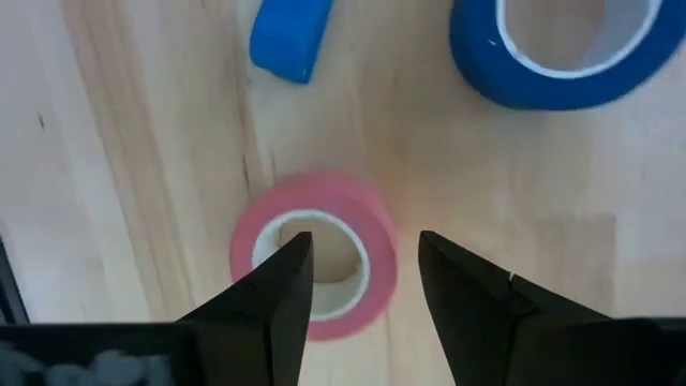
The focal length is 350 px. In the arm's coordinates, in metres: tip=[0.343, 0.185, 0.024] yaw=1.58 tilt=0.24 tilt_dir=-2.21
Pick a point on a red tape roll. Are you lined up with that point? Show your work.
Red tape roll: pixel (325, 196)
Where the gripper would land: (381, 232)
Gap right in the picture ≈ -0.020 m
Gap up in the picture ≈ 0.012 m
Picture right, in the arm's axes = (cos(yaw), sin(yaw)) = (cos(1.58), sin(1.58)) = (-0.009, 1.000)
Picture up, in the arm's axes = (-sin(yaw), cos(yaw)) = (-1.000, -0.009)
Move = gap right * picture right + gap up * picture up = -0.020 * (-0.009, 1.000) + 0.012 * (-1.000, -0.009) = (-0.012, -0.020) m
New position = tip + move = (0.343, 0.185) + (-0.012, -0.020) = (0.331, 0.165) m
Distance to move = sqrt((-0.012)^2 + (-0.020)^2) = 0.023 m
Lined up (within 0.02 m)? 0.023 >= 0.02, so no
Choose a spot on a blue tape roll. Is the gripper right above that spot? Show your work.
Blue tape roll: pixel (289, 26)
Where the gripper would land: (381, 232)
Gap right in the picture ≈ -0.030 m
Gap up in the picture ≈ 0.069 m
Picture right, in the arm's axes = (cos(yaw), sin(yaw)) = (cos(1.58), sin(1.58)) = (-0.009, 1.000)
Picture up, in the arm's axes = (-sin(yaw), cos(yaw)) = (-1.000, -0.009)
Move = gap right * picture right + gap up * picture up = -0.030 * (-0.009, 1.000) + 0.069 * (-1.000, -0.009) = (-0.069, -0.031) m
New position = tip + move = (0.343, 0.185) + (-0.069, -0.031) = (0.274, 0.154) m
Distance to move = sqrt((-0.069)^2 + (-0.031)^2) = 0.076 m
Lined up (within 0.02 m)? 0.076 >= 0.02, so no
